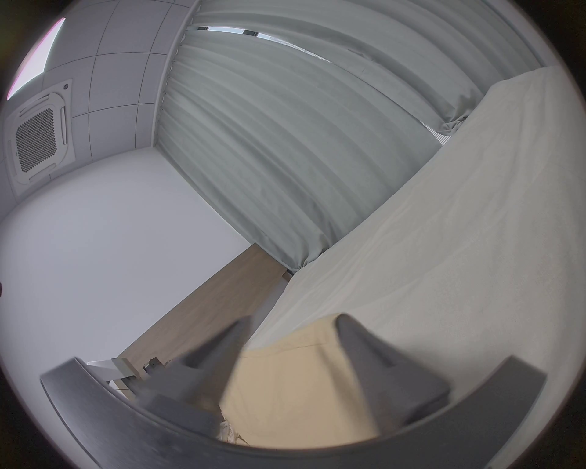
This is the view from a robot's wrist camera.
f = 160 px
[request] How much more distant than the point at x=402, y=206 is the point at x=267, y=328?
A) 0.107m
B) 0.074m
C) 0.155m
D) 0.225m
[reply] D
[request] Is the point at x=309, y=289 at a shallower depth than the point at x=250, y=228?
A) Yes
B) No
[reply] A
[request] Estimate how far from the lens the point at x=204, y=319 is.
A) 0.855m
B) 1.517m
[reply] A
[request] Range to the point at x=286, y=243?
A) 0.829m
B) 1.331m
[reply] B
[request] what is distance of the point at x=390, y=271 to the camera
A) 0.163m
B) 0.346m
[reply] B
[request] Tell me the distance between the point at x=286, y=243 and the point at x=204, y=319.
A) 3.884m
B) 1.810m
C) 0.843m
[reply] C
